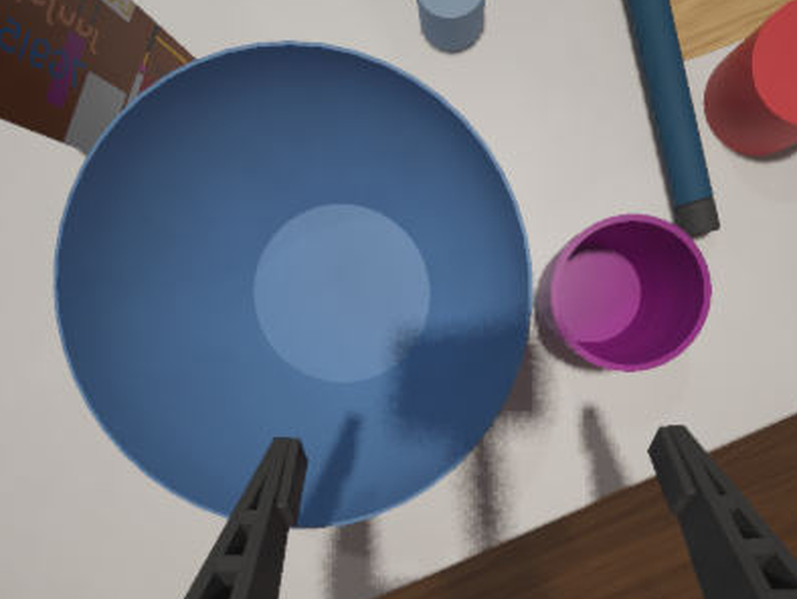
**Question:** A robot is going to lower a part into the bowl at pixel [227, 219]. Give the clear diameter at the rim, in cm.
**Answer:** 13.4 cm.

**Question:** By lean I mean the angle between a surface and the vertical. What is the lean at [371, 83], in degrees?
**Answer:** 14 degrees.

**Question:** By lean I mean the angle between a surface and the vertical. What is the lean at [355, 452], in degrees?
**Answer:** 27 degrees.

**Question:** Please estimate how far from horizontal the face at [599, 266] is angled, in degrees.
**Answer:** 0 degrees.

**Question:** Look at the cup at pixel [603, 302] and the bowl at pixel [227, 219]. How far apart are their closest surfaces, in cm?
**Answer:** 1.2 cm.

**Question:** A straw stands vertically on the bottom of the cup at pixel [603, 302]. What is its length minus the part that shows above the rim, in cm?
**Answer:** 4.6 cm.

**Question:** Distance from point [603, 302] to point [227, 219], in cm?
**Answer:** 14.9 cm.

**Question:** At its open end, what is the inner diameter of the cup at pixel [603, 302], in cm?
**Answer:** 4.5 cm.

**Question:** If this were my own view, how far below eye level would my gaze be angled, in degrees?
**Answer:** 83 degrees.

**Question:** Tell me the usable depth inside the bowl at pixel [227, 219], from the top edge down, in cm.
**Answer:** 6.4 cm.

